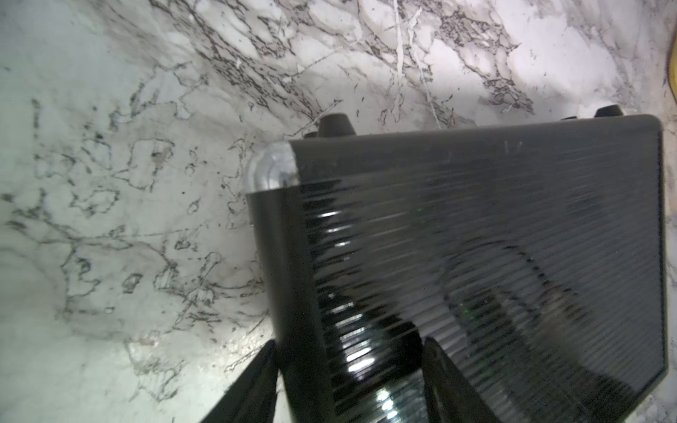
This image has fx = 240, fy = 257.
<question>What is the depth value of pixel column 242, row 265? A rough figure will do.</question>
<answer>Approx. 12 cm</answer>
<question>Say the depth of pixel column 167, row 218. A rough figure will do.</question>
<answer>Approx. 11 cm</answer>
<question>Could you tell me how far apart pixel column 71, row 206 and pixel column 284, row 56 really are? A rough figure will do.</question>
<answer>Approx. 11 cm</answer>
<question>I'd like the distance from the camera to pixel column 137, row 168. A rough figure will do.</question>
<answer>Approx. 10 cm</answer>
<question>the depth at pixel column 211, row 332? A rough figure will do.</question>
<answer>Approx. 11 cm</answer>
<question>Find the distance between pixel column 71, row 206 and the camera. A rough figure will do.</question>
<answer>Approx. 9 cm</answer>
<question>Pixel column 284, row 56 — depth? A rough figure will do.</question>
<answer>Approx. 12 cm</answer>
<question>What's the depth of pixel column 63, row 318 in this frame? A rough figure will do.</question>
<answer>Approx. 10 cm</answer>
